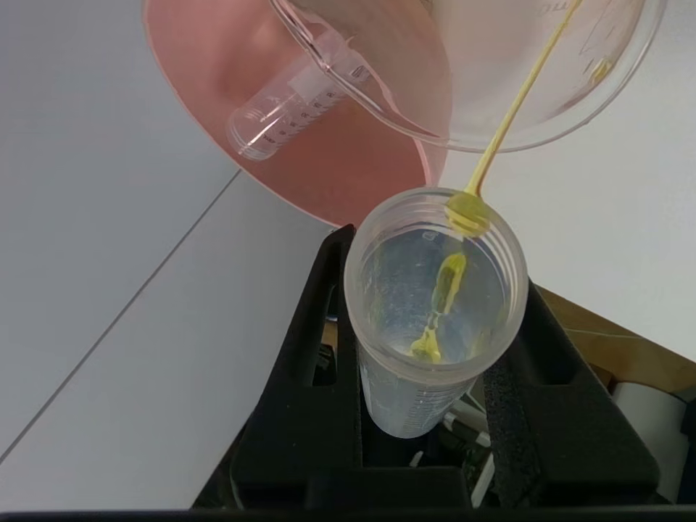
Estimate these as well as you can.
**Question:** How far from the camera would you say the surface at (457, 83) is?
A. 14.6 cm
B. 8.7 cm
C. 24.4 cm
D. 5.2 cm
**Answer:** C

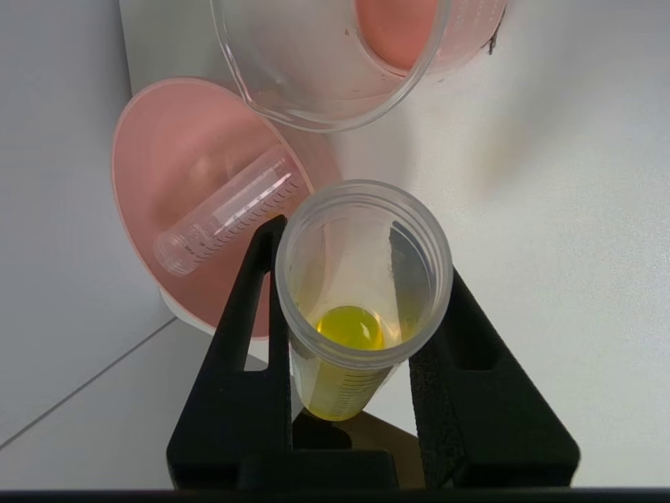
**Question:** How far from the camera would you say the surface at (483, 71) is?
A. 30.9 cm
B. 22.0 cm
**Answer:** B

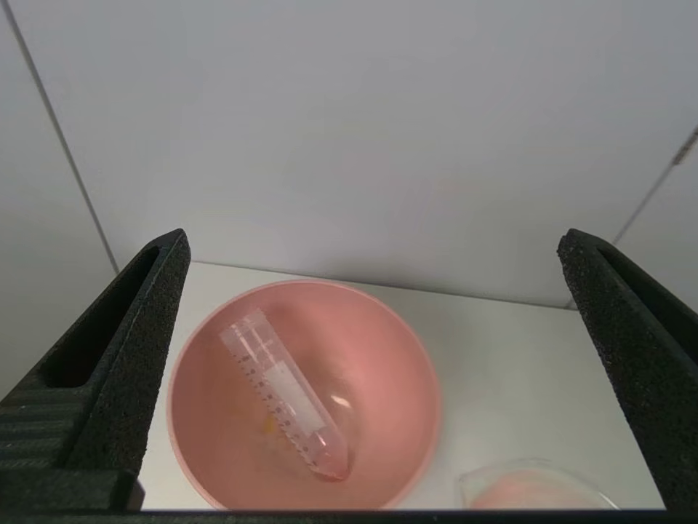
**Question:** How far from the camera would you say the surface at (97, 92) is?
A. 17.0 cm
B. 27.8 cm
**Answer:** B

